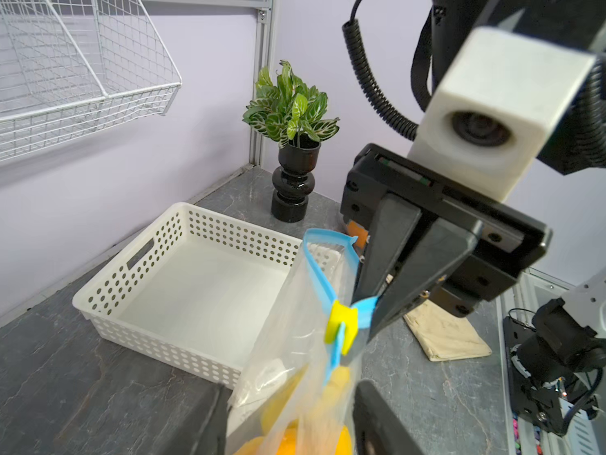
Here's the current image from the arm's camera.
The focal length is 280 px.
**Check the distance from my fingertips to the white perforated plastic basket @ 180,299.
Options: 89 cm | 20 cm | 43 cm | 10 cm**
43 cm

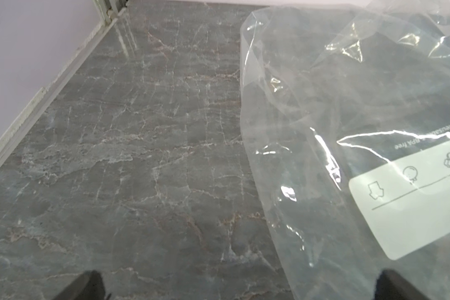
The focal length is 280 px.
**Check the distance from my fingertips to the bag @ 438,165.
Options: 21 cm | 11 cm**
21 cm

